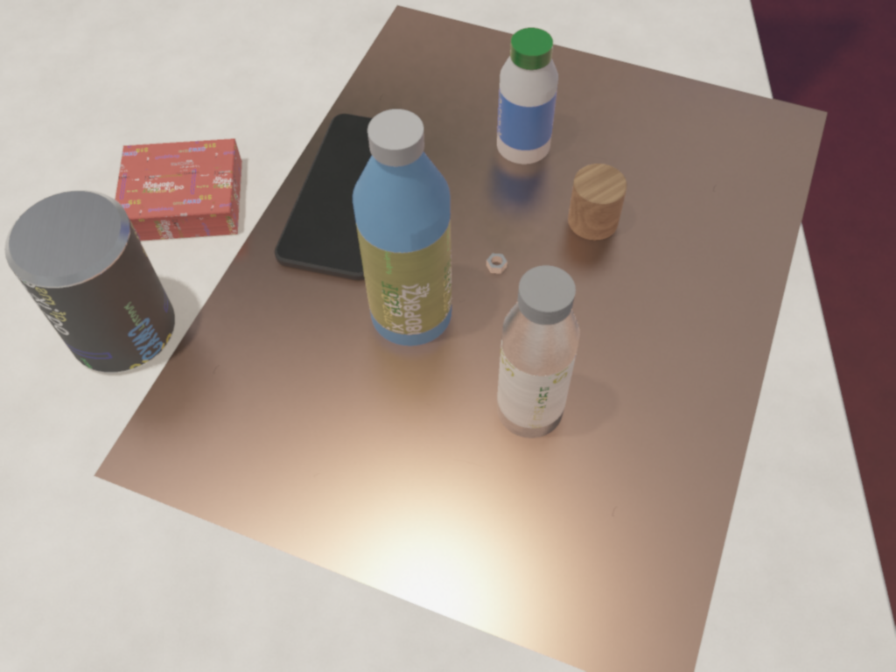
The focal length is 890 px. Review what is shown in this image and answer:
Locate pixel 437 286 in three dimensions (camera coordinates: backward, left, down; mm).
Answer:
(-570, 7, -32)

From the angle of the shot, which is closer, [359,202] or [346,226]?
[359,202]

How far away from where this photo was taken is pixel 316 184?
2.248 feet

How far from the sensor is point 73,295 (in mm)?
527

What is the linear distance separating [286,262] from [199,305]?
0.069 metres

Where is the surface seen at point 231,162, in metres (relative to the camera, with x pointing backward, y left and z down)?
(-0.673, 0.164, -0.131)

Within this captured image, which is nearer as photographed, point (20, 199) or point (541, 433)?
point (541, 433)

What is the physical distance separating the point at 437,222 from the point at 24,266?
243 mm

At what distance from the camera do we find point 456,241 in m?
0.664

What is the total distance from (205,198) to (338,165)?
0.347ft

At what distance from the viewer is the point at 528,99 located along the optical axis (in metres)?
0.647

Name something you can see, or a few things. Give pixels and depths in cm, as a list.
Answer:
- nut [496,268]: 64.3 cm
- bottle [404,232]: 51.1 cm

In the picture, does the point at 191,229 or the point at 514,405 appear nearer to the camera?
the point at 514,405

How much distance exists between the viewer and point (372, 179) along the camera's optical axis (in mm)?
500

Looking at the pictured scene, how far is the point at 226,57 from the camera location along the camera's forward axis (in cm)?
77.5

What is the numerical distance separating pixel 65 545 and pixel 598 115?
1.670ft

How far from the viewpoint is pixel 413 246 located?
523 mm

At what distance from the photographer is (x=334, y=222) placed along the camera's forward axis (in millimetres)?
665
